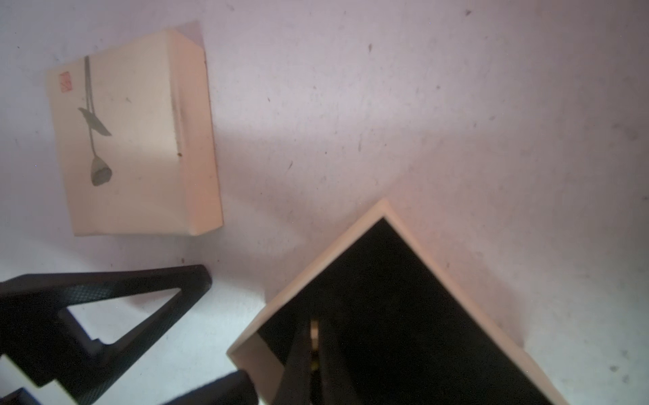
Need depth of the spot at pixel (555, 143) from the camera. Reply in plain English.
By my estimate, the spot at pixel (555, 143) is 84 mm from the camera.
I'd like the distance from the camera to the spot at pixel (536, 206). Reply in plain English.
The spot at pixel (536, 206) appears at a camera distance of 88 mm.
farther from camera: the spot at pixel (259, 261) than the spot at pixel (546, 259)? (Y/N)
Y
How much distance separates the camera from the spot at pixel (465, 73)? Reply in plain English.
Relative to the camera, the spot at pixel (465, 73) sits at a depth of 89 mm.
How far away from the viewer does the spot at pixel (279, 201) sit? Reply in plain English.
The camera sees the spot at pixel (279, 201) at a depth of 117 mm.
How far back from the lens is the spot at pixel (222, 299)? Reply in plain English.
Relative to the camera, the spot at pixel (222, 299) sits at a depth of 136 mm.
